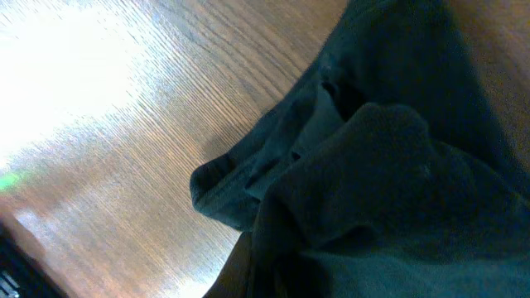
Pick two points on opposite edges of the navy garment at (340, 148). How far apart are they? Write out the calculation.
Actual span ≈ 15.5 cm
Edges: (232, 148), (510, 148)
Span in pixels = 510 - 232 = 278 px
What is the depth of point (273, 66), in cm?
16.3
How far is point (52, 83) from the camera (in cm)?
21.6
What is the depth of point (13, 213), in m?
0.280
